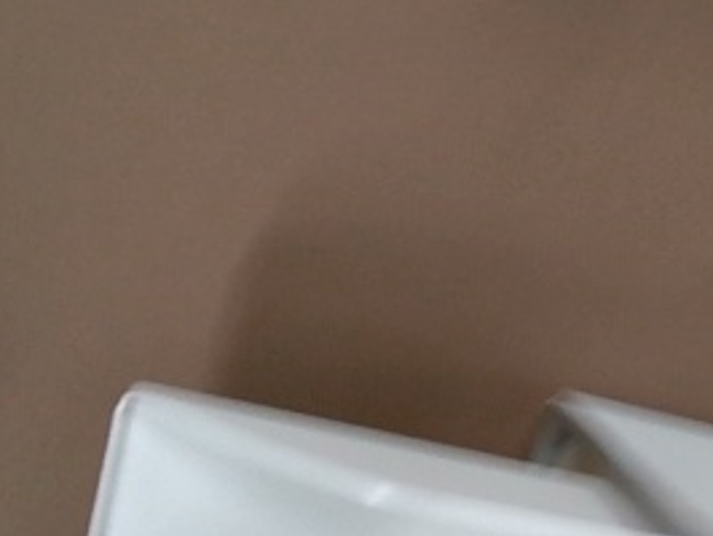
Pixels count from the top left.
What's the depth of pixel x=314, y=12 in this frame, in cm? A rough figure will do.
38 centimeters from the camera.
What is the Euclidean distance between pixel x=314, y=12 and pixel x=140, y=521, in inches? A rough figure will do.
Roughly 7 inches.
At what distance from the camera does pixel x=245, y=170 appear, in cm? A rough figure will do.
Roughly 39 centimeters from the viewpoint.
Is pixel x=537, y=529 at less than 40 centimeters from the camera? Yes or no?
yes
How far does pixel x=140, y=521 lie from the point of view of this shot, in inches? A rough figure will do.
Pixel x=140, y=521 sits about 13 inches away.
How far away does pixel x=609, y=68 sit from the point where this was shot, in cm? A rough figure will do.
Somewhere near 40 centimeters.
